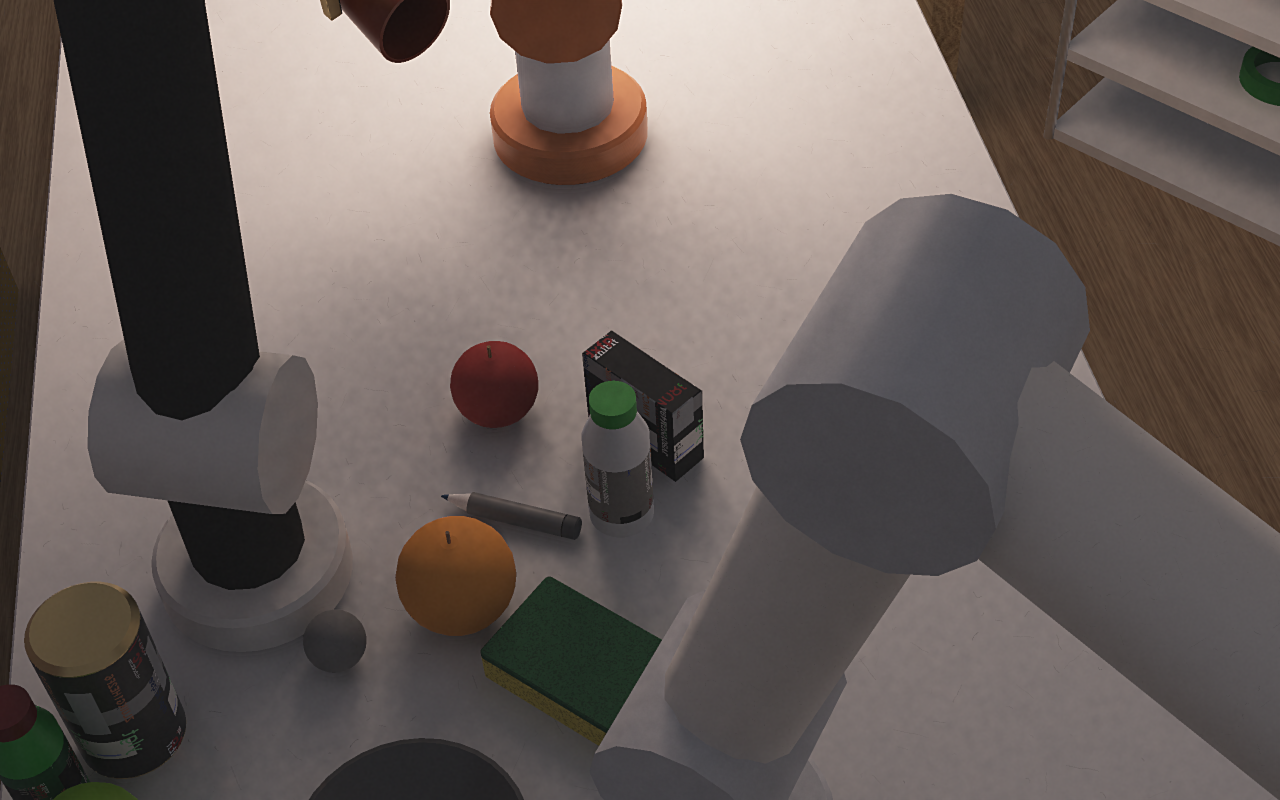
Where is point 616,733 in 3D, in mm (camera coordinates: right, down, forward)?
(-12, 171, 900)

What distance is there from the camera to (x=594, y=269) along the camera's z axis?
1361 millimetres

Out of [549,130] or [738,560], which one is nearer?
[738,560]

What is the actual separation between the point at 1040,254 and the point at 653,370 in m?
0.55

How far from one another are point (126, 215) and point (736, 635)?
0.41 metres

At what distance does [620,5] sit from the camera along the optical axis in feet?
4.29

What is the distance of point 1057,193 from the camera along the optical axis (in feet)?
7.50

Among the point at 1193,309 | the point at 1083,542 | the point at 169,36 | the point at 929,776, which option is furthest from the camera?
the point at 1193,309

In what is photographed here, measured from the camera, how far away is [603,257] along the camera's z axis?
4.492 ft

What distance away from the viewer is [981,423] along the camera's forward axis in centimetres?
61.5

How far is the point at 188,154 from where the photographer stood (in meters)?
0.93

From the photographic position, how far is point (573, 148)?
1404mm

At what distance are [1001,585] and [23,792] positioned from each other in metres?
0.62

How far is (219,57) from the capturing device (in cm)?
156.2

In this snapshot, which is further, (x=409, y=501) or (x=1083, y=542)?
(x=409, y=501)

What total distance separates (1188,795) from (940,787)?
0.14 meters

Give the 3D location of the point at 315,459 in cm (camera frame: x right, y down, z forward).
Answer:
(-23.0, 4.2, 124.4)
